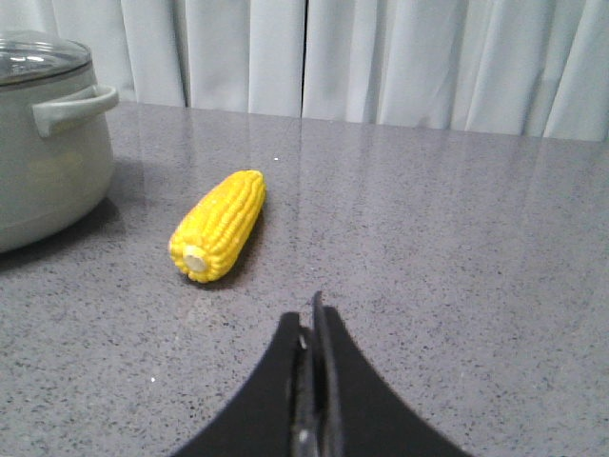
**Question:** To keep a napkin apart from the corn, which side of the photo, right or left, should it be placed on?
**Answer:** right

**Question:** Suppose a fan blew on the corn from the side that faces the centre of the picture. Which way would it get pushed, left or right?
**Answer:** left

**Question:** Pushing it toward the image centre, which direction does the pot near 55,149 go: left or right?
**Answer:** right

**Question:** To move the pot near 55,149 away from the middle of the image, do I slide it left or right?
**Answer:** left

